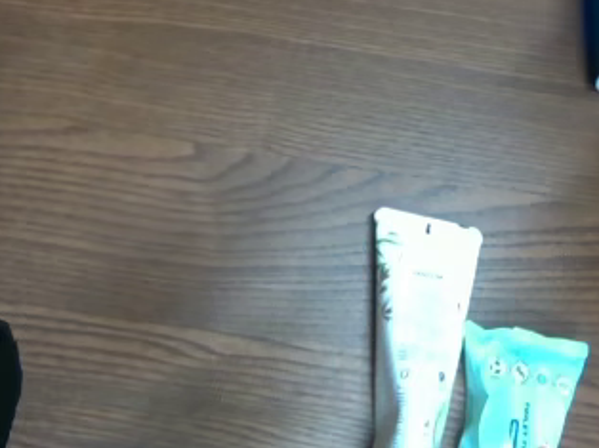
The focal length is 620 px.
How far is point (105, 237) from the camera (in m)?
0.41
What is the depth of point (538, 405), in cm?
37.6
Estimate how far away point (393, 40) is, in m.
0.47
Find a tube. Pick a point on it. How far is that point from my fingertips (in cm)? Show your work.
Where the fingertips would meet: pixel (329, 356), depth ~ 9.5 cm
Tube: pixel (525, 365), depth ~ 38.7 cm
Forward = object depth - fingertip depth = 38.7 - 9.5 = 29.2 cm
Right of the fingertips ~ 12.0 cm
Down from the fingertips ~ 10.9 cm
Straight-line distance = sqrt(forward**2 + right**2 + down**2) = sqrt(29.2**2 + 12.0**2 + 10.9**2) = 33.4 cm
